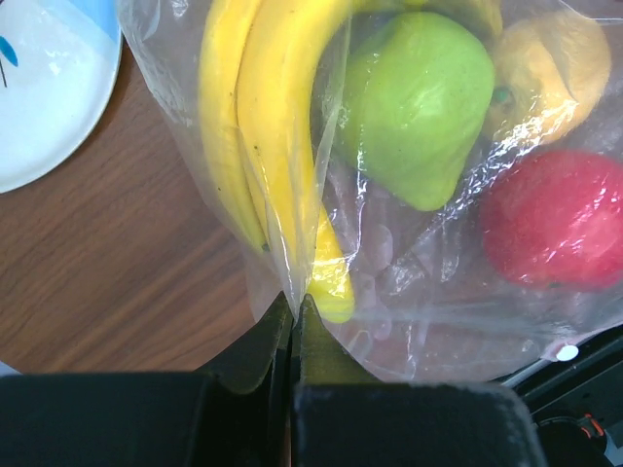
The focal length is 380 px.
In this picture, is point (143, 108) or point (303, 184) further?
point (143, 108)

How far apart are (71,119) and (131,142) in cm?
2.9

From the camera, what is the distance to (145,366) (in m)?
0.265

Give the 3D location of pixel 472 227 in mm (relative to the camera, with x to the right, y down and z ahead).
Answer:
(92, -6, 225)

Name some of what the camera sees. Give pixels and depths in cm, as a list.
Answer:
- red fruit (556, 230): 19.7 cm
- green fruit (421, 96): 15.9 cm

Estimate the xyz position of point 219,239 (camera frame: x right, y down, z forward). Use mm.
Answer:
(-61, 2, 234)

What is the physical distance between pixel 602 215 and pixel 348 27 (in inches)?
6.21

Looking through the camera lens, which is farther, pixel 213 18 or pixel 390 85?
pixel 390 85

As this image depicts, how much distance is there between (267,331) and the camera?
4.11 inches

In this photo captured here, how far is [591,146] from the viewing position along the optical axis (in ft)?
0.664

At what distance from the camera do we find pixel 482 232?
8.76 inches

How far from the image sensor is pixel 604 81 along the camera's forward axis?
19.6 cm

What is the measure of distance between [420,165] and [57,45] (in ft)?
0.589

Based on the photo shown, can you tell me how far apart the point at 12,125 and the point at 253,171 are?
0.140m

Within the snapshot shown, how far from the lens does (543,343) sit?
1.005ft

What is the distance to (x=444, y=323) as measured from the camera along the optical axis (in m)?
0.268

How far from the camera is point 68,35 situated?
0.576 feet
